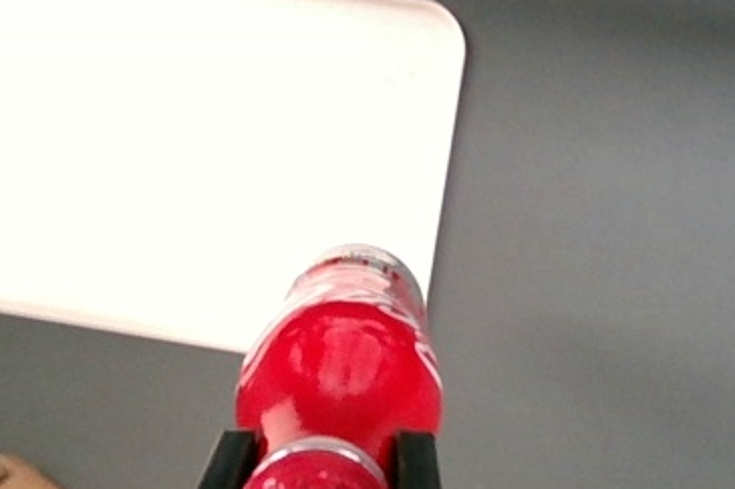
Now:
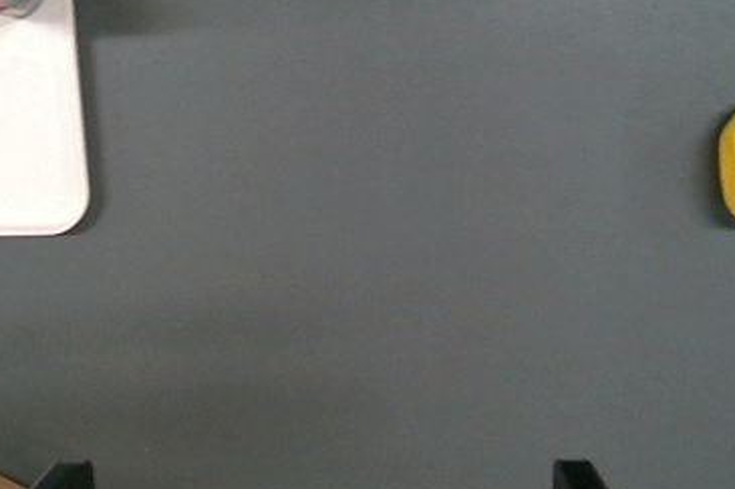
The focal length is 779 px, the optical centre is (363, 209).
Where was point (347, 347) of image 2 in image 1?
out of view
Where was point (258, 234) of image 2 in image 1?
[587, 409]
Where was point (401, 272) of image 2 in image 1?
[726, 473]
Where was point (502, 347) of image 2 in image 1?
out of view
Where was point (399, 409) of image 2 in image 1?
out of view
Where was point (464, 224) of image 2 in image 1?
out of view
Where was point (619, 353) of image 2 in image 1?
out of view
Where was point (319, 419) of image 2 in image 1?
out of view
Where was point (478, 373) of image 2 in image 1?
out of view
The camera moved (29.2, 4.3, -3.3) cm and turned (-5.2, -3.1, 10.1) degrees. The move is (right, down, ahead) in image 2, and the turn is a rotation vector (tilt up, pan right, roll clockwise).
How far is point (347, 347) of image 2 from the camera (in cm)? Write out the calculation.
In image 1: out of view, so can't triangulate
Depth by eye ≈ 60.5 cm
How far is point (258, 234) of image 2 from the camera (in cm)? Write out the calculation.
In image 1: (587, 409)
Lens distortion: small
Corrected for the turn = (587, 409) rotated by (5.2, 3.1, -10.1) degrees = (655, 293)
Parallax in x = 655 − 258 = 397 px
Pixels from centre = 655 − 363 = 292 px
Depth = (focal length × move right − pixels from centre × move ahead) ÷ parallax = (779 × 29.2 − 292 × (-3.3)) ÷ 397 = (22746.8 − (-963.6)) ÷ 397 = 23710.4 ÷ 397 = 59.7 cm
